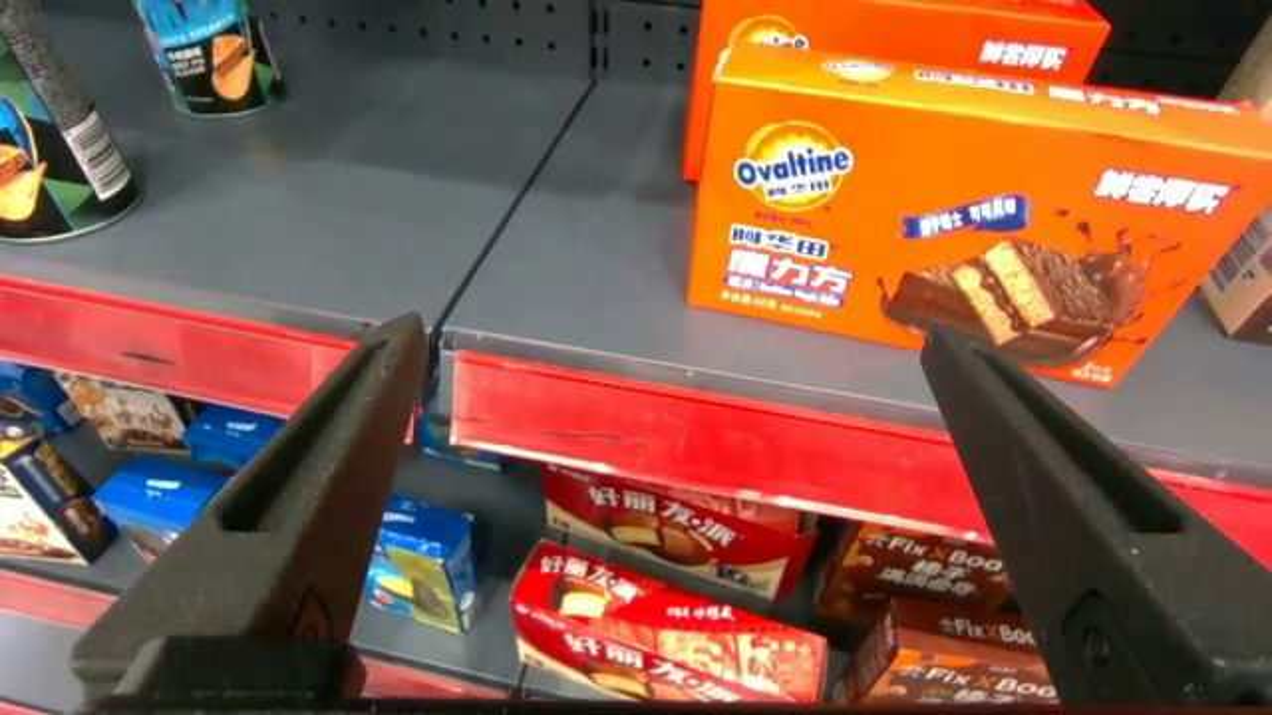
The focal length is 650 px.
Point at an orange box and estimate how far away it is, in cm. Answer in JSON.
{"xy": [1018, 209], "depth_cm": 22.4}
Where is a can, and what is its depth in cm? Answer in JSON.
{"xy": [209, 48], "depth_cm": 38.3}
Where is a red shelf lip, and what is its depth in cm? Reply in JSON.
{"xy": [704, 439], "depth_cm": 26.0}
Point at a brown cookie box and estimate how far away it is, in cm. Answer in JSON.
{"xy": [943, 654], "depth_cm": 43.6}
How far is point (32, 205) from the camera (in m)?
0.30
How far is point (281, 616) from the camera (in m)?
0.07
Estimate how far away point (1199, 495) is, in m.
0.23
